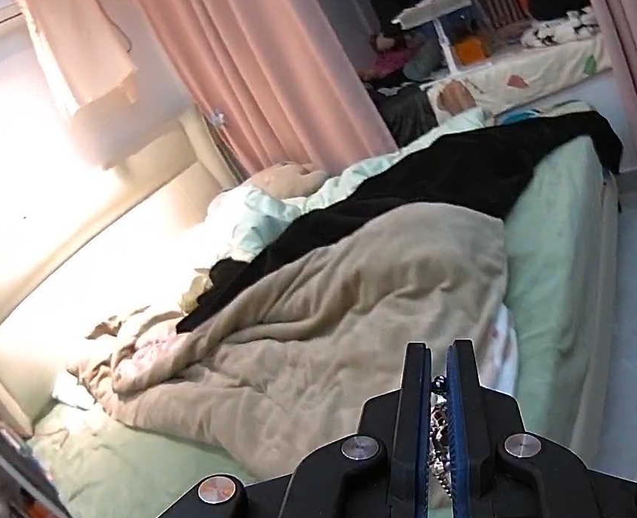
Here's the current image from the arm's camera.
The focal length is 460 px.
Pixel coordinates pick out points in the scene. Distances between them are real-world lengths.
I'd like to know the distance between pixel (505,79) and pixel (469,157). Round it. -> My estimate is 0.6m.
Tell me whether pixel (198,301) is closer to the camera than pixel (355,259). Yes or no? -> no
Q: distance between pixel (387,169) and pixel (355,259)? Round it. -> The distance is about 0.6m.
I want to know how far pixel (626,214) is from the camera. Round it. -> Maybe 1.4m.
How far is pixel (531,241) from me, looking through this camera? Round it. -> About 0.9m.
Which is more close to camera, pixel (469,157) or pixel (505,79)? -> Pixel (469,157) is nearer the lens.
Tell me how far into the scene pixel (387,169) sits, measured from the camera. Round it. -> Close to 1.4m.
